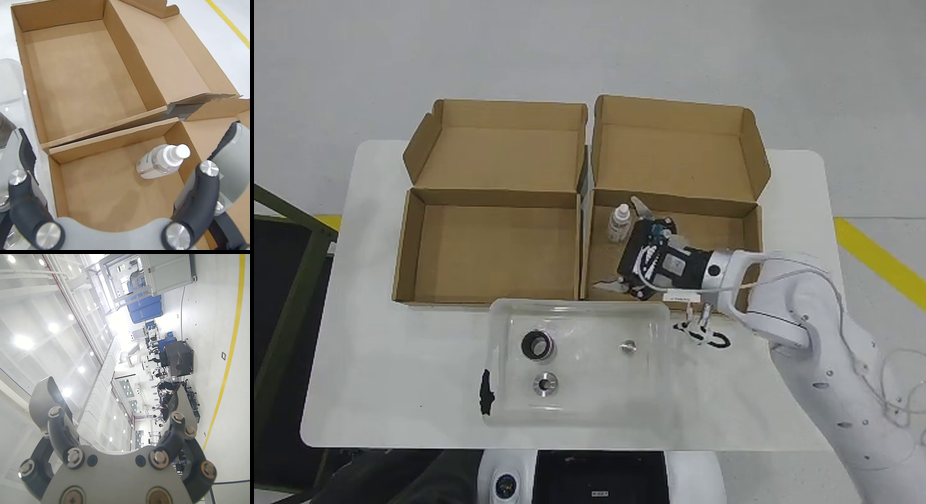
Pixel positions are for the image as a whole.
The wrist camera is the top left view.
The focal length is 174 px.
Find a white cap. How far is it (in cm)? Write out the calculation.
Location: (182, 151)
Edge pixels: (166, 156), (189, 153)
Span in the image = √((189 - 166)² + (156 - 153)²) = 23 px
Actual span ≈ 2.7 cm
Depth = focal length · actual span / span in the image = 174 · 2.7 / 23 = 20.4 cm
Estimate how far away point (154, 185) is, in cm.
30.4
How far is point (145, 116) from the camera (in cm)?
28.3
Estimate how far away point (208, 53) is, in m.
0.474
